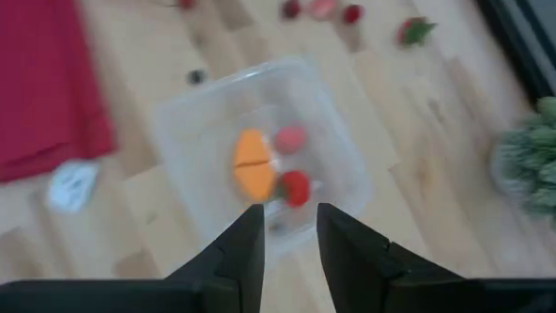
Operator: Can you see if the white tag at [74, 175] is left of the fingertips? Return JSON.
Robot: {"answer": true}
Operator: how much further does the gripper need to advance to be level with the small strawberry at [416, 27]
Use centimeters. Return JSON.
Robot: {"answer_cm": 32.3}
Operator: What's the along-axis gap between the gripper tips and the red strawberry at [295, 182], in centimeters? Return JSON.
Robot: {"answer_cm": 20.1}
